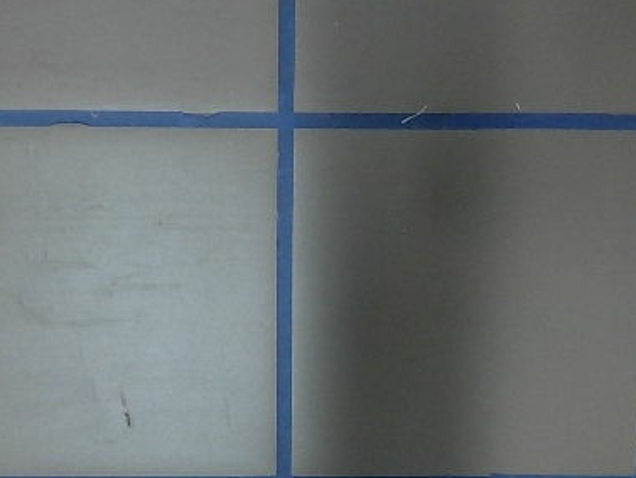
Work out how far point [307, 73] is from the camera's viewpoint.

Around 480 mm.

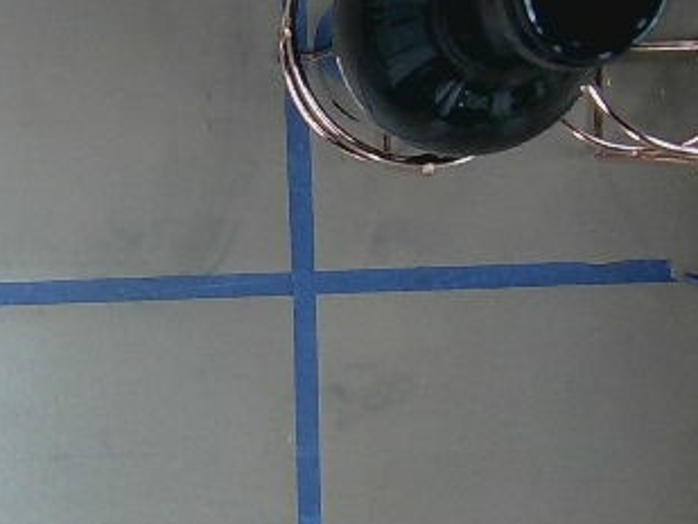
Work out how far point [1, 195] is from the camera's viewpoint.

Around 427 mm.

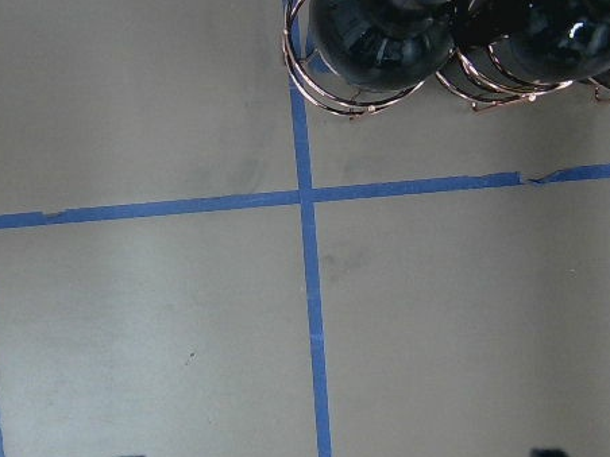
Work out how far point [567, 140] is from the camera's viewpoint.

Around 447 mm.

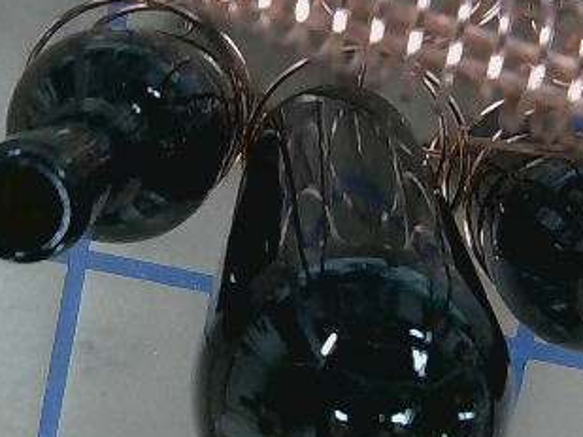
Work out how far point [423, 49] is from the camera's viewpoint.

Around 146 mm.

